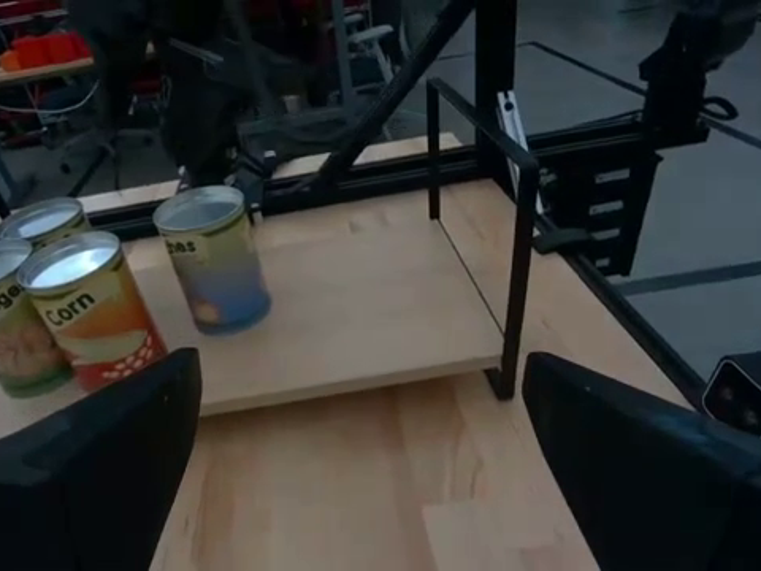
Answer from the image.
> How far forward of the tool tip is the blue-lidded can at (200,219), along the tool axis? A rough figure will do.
about 0.27 m
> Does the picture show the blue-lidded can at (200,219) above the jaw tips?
yes
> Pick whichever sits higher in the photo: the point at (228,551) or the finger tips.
the finger tips
